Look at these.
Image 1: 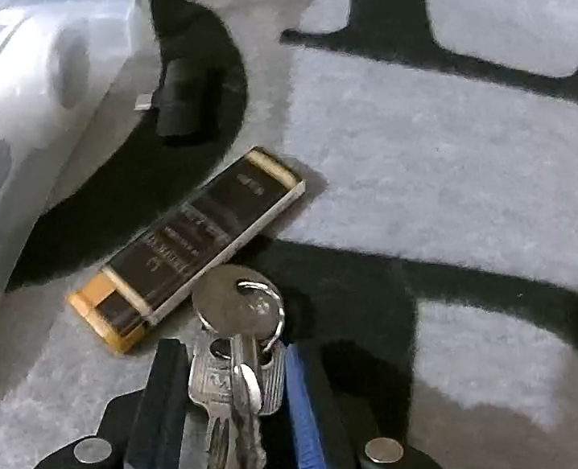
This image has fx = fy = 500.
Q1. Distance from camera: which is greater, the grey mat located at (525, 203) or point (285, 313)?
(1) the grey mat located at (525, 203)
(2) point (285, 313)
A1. (1) the grey mat located at (525, 203)

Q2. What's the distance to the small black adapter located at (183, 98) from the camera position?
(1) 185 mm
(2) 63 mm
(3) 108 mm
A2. (1) 185 mm

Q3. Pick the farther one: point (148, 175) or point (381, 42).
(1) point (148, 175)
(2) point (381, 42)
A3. (2) point (381, 42)

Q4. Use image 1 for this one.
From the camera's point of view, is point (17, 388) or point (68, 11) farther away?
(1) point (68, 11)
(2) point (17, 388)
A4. (1) point (68, 11)

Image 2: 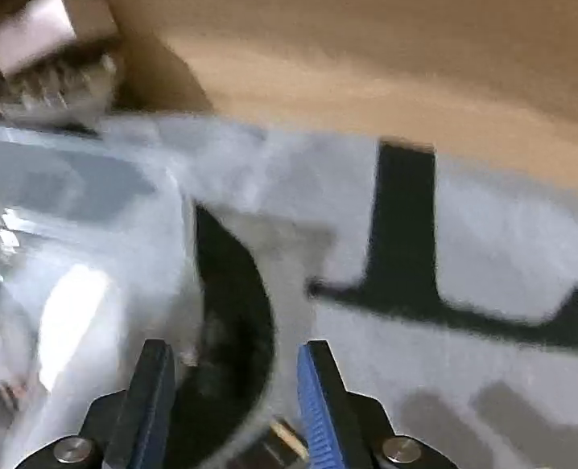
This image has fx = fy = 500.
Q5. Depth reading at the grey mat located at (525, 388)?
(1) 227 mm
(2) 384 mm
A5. (1) 227 mm

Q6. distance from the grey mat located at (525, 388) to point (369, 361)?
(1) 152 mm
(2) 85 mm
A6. (2) 85 mm

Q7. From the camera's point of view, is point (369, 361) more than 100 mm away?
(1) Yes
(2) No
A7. (1) Yes

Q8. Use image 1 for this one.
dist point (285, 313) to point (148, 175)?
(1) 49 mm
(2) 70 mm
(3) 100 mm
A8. (2) 70 mm

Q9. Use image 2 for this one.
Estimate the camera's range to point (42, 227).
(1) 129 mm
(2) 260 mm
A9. (2) 260 mm

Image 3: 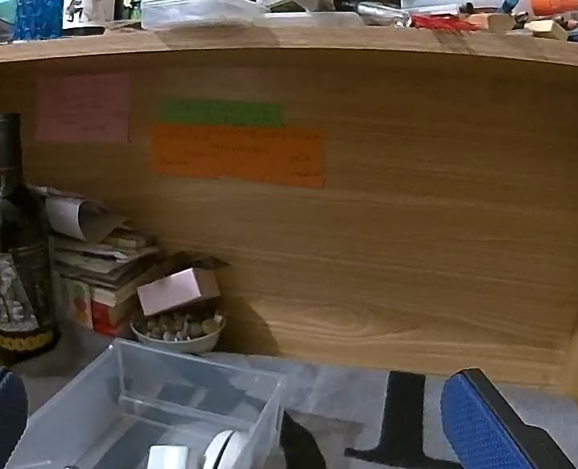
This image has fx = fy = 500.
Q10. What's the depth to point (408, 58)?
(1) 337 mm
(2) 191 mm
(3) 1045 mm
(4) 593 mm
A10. (1) 337 mm

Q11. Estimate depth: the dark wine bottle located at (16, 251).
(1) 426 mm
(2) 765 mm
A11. (1) 426 mm

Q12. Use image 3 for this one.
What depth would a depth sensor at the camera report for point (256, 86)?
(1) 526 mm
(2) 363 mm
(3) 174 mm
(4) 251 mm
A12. (1) 526 mm

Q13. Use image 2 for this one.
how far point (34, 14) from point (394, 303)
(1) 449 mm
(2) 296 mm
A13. (2) 296 mm

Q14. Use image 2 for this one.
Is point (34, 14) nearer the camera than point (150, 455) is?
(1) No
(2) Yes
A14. (1) No

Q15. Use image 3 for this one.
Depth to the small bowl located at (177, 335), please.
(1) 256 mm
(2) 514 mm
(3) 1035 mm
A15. (2) 514 mm

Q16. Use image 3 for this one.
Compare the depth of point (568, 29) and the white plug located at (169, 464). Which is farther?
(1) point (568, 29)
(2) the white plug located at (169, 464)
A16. (2) the white plug located at (169, 464)

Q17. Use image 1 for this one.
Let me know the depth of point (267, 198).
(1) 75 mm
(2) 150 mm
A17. (2) 150 mm

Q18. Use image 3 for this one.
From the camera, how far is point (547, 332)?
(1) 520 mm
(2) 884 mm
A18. (1) 520 mm

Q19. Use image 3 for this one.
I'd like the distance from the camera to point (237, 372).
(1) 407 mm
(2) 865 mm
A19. (1) 407 mm

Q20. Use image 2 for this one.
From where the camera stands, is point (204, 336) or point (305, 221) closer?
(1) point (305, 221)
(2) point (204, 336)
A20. (2) point (204, 336)

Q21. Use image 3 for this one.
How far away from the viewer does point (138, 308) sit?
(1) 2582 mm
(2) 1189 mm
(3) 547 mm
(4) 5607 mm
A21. (3) 547 mm

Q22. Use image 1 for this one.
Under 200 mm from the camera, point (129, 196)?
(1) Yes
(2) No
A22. (1) Yes

